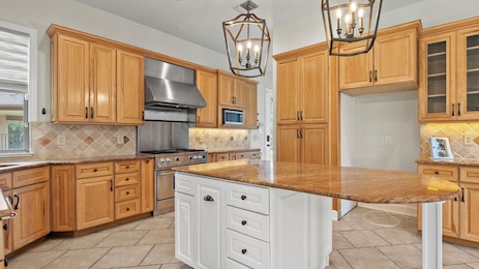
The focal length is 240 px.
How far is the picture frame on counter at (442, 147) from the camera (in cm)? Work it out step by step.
Opposite edges: (429, 148), (451, 148)
Real size ≈ 25.5 cm
Size in pixels = 451 − 429 = 22 px
Depth = focal length × real size / size in pixels = 240 × 25.5 / 22 = 278.2 cm
